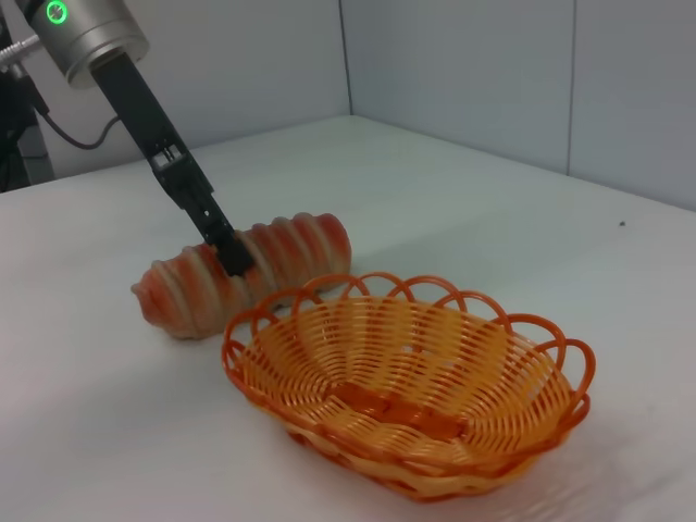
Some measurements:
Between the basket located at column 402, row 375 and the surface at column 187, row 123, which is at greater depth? surface at column 187, row 123
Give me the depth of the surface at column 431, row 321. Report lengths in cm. 35.2
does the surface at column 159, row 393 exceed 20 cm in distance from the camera Yep.
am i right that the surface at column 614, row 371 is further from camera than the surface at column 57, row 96 Nope.
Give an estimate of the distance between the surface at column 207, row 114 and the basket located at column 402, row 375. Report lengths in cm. 61.5
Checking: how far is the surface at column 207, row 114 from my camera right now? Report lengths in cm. 85.8
